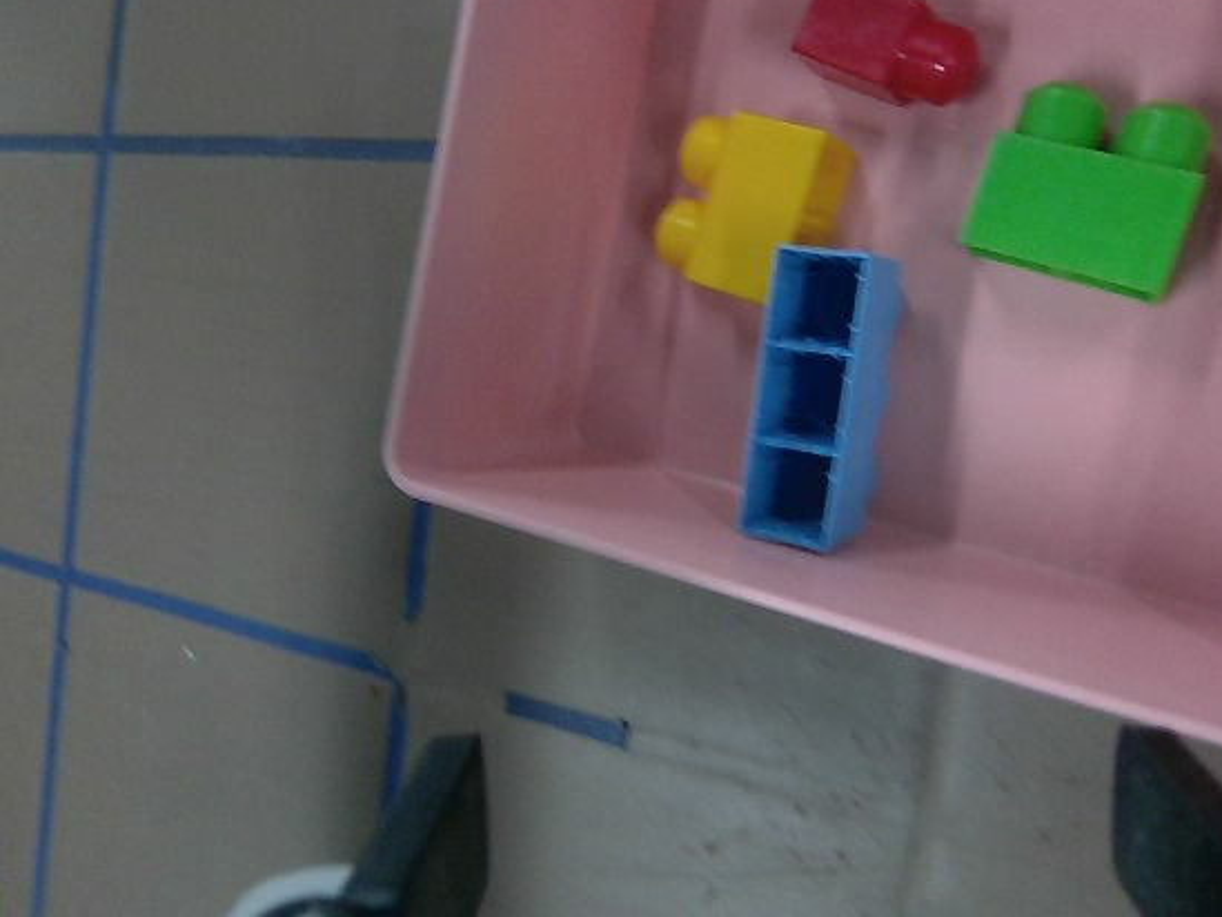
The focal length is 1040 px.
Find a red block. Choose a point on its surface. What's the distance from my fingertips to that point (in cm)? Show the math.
Where the fingertips would meet: at (792, 755), depth ≈ 16.0 cm
Red block: at (873, 36), depth ≈ 34.8 cm
Ahead = object depth - fingertip depth = 34.8 - 16.0 = 18.8 cm
Right of the fingertips ≈ 4.1 cm
Down from the fingertips ≈ -17.4 cm
Total distance = sqrt(ahead^2 + right^2 + down^2) = sqrt(18.8^2 + 4.1^2 + (-17.4)^2) = 25.9 cm
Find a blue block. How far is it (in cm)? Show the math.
Location: (833, 310)
Edges: (798, 546), (842, 253)
Apparent span = sqrt((842 - 798)^2 + (546 - 253)^2) = 296 px
Real span ≈ 9.7 cm
Distance = focal length * real span / apparent span = 1040 * 9.7 / 296 = 34.1 cm
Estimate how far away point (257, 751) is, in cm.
51.0
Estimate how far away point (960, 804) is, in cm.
36.9
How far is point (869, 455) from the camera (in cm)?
36.6
